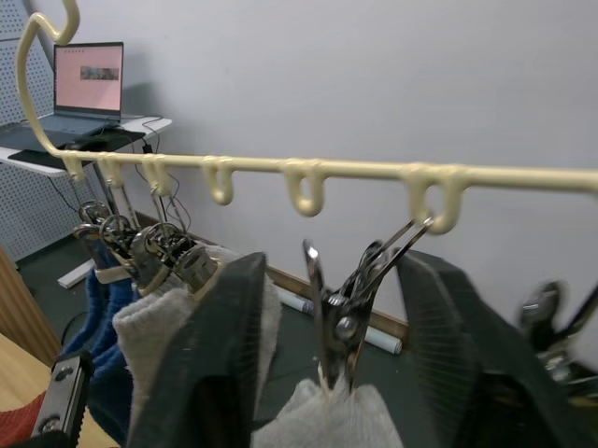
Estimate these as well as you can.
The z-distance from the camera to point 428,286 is 8 centimeters.
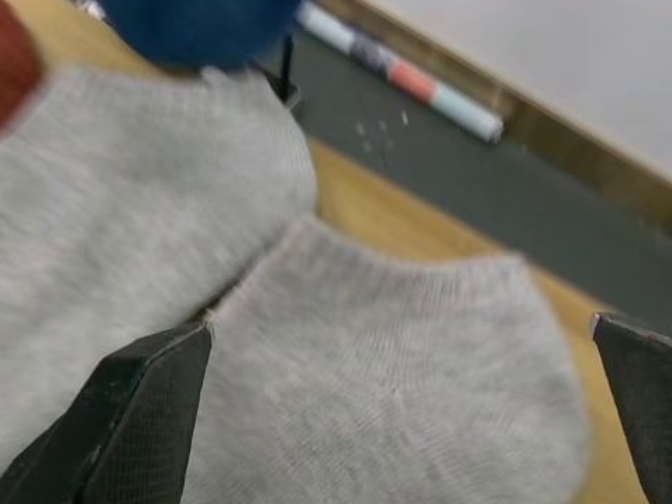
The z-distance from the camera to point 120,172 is 20 centimeters.
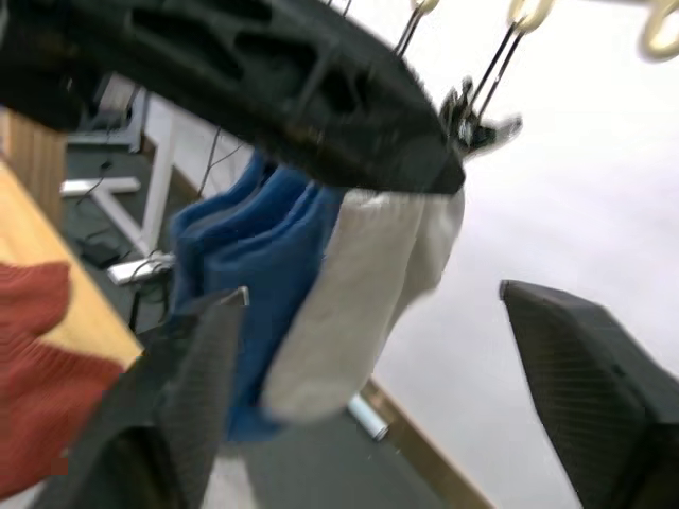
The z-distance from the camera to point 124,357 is 29 centimeters.
